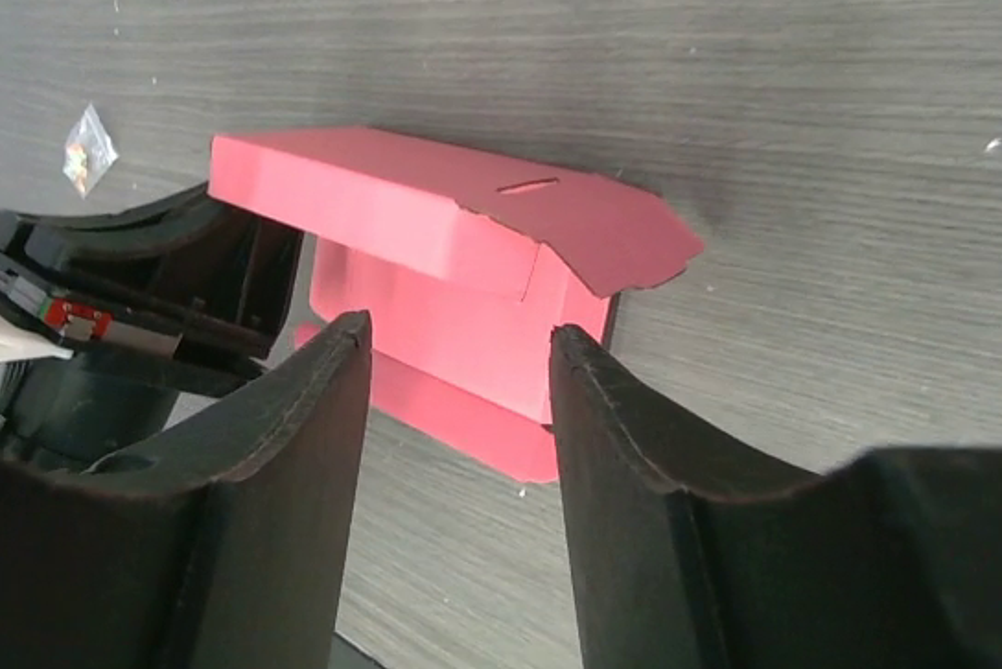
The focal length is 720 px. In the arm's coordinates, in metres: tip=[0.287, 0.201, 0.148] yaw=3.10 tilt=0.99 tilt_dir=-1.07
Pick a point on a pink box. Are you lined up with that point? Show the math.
Pink box: at (470, 251)
Where the gripper would land, going straight down: (695, 277)
Offset right in the image ≈ -0.035 m
Offset up in the image ≈ 0.012 m
Image right, in the arm's axes = (cos(yaw), sin(yaw)) = (cos(3.10), sin(3.10)) = (-0.999, 0.042)
Image up, in the arm's axes = (-sin(yaw), cos(yaw)) = (-0.042, -0.999)
Move = offset right · image right + offset up · image up = -0.035 · (-0.999, 0.042) + 0.012 · (-0.042, -0.999) = (0.034, -0.013) m
Goal = tip + move = (0.287, 0.201) + (0.034, -0.013) = (0.321, 0.188) m
Length of the move = √(0.034² + (-0.013)²) = 0.036 m
Lined up (within 0.02 m)? 0.036 ≥ 0.02, so no
